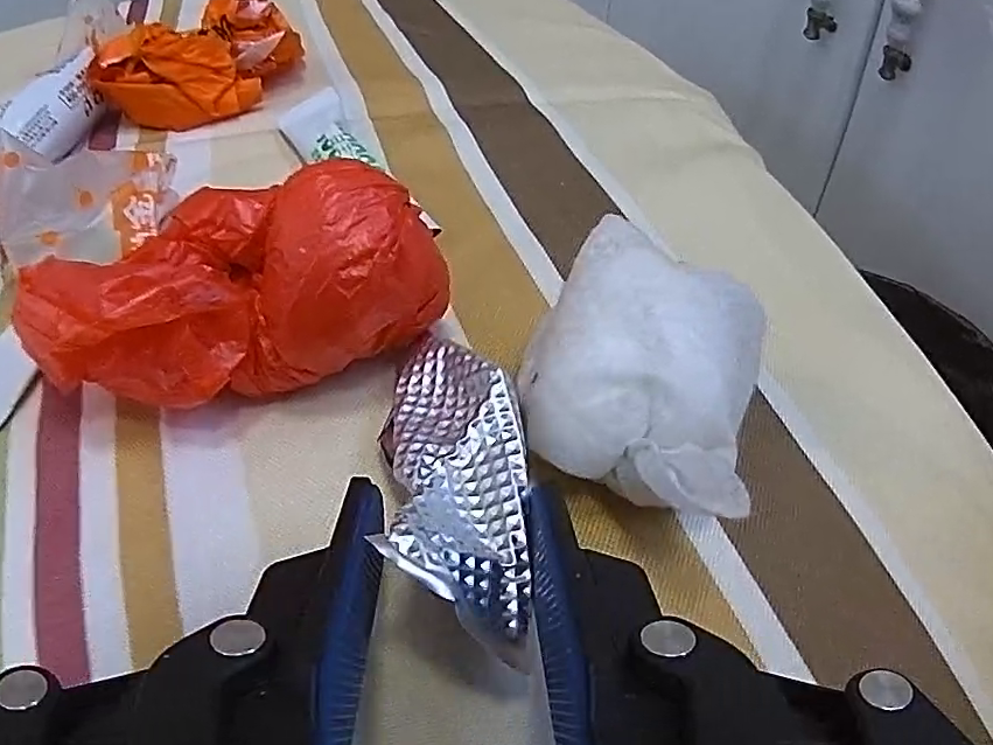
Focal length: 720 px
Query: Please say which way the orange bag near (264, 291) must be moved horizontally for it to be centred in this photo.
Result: right
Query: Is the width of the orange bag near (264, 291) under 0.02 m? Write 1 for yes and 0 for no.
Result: 0
